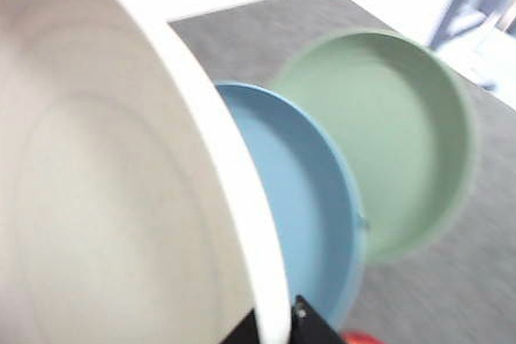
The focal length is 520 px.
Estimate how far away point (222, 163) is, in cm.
9.9
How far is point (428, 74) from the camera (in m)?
0.421
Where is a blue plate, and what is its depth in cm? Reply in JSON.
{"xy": [308, 181], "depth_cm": 33.6}
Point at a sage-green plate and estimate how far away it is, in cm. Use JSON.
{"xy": [393, 106], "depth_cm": 44.8}
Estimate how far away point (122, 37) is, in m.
0.149
